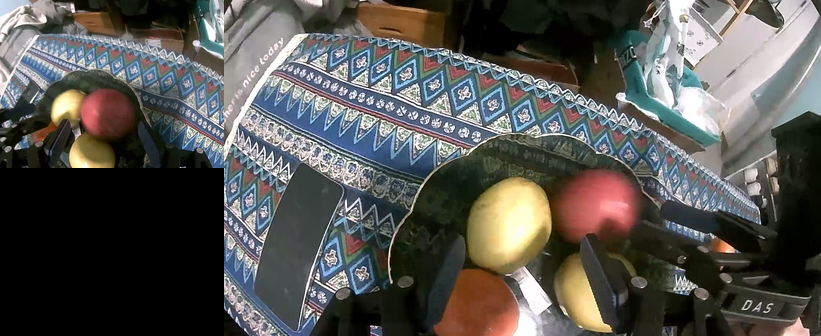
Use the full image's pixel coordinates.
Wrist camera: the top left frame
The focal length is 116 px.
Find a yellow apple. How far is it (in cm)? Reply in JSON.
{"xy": [91, 157], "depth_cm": 11.5}
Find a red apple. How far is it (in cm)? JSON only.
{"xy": [108, 112], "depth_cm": 12.8}
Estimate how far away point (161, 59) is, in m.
0.195
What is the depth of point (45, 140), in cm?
7.7
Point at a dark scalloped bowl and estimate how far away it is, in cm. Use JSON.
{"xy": [78, 75], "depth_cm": 20.9}
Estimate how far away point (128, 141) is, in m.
0.165
